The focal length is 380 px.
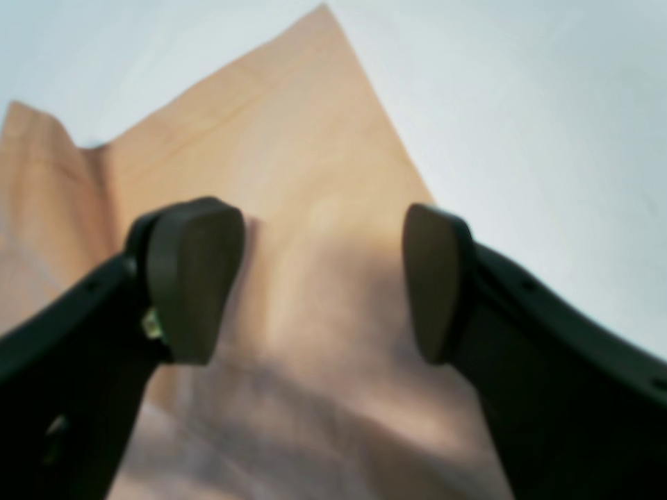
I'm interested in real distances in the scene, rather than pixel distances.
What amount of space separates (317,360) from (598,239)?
0.335ft

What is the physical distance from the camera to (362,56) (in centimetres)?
16.5

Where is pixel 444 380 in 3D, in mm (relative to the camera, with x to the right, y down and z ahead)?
(37, 44, 130)

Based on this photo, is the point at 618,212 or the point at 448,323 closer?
the point at 448,323

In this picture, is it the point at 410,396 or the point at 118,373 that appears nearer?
the point at 118,373

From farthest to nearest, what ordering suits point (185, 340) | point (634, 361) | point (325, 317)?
point (325, 317)
point (185, 340)
point (634, 361)

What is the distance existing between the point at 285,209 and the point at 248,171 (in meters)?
0.030

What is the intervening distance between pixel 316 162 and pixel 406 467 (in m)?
0.118

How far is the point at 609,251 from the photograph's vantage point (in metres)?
0.131

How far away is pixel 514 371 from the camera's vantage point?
72 mm

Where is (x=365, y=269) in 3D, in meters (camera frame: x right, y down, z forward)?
(0.011, 0.006, 0.128)

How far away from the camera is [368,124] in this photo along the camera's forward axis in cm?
15.8

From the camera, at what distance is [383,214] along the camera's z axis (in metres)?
0.133

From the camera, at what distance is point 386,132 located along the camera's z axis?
0.512 ft

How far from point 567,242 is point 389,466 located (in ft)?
0.319

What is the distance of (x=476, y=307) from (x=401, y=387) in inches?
2.23

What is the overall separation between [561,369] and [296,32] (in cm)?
17.2

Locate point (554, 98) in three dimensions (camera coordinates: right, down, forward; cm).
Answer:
(8.0, -5.5, 14.4)

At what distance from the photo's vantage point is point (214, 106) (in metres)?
0.177

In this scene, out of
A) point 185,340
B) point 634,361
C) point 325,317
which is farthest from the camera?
point 325,317

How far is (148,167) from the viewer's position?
6.38 inches

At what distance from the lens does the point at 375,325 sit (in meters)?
0.124
